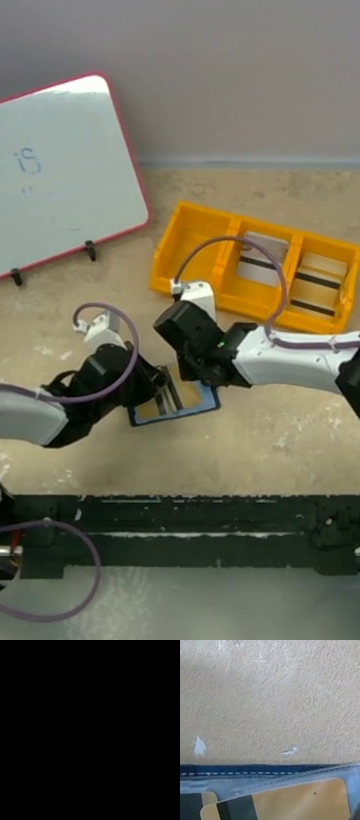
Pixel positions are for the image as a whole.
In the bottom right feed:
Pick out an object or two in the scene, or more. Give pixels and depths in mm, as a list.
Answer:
- striped card (290, 816): 152 mm

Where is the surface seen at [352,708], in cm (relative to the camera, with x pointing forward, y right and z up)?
(14.7, 3.1, 0.8)

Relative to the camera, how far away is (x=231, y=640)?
0.512 ft

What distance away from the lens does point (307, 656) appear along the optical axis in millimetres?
148

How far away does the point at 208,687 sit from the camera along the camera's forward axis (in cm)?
16.2

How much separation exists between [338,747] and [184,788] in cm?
6.5

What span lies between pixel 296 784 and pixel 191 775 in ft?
0.145

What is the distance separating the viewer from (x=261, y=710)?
0.157 metres

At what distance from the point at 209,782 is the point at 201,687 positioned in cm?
3.8

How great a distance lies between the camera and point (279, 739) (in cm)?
15.7

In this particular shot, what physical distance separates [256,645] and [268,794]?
5.6 centimetres

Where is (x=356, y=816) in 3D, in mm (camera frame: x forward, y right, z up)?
(120, 27, -27)

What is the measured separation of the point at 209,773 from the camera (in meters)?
0.167

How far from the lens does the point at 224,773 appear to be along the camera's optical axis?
16.5cm

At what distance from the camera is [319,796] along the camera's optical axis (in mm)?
149
